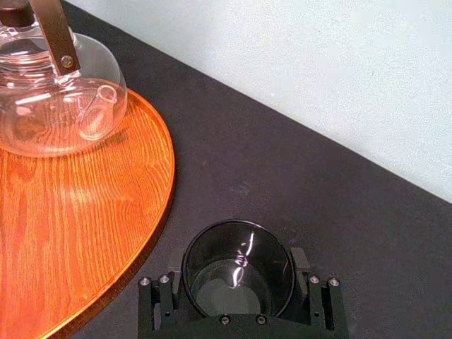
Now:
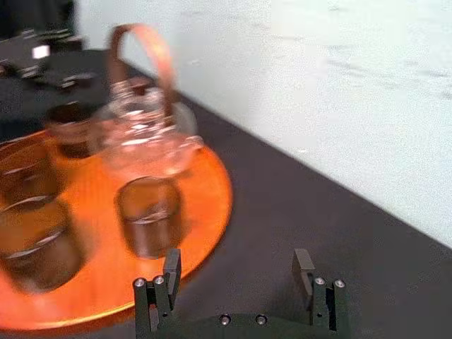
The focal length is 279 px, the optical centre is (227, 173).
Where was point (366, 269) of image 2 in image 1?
[354, 244]
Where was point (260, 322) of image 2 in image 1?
on the gripper
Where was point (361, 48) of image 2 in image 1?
out of view
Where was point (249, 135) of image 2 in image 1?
[206, 78]
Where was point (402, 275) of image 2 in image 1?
[398, 247]
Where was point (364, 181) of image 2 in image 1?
[350, 128]
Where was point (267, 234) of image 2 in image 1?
[226, 210]
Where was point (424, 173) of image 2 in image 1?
[427, 112]
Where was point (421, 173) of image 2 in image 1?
[424, 112]
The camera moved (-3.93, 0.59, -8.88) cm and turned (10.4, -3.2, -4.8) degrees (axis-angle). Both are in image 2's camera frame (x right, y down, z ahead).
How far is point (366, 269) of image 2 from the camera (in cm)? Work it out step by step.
Match in image 1: (354, 244)
Lens distortion: small
Corrected for the turn = (354, 244) rotated by (-10.4, 3.2, 4.8) degrees = (374, 317)
Parallax in y = 317 − 269 = 48 px
Pixels from centre = 317 − 173 = 144 px
Depth = (focal length × move down − pixels from centre × move ahead) ÷ parallax = (279 × 0.59 − 144 × (-8.88)) ÷ 48 = (164.61 − (-1278.72)) ÷ 48 = 1443.33 ÷ 48 = 30.1 cm
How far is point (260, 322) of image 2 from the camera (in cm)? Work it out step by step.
Match in image 1: it moves with the camera, so can't triangulate
Depth by eye ≈ 12.2 cm
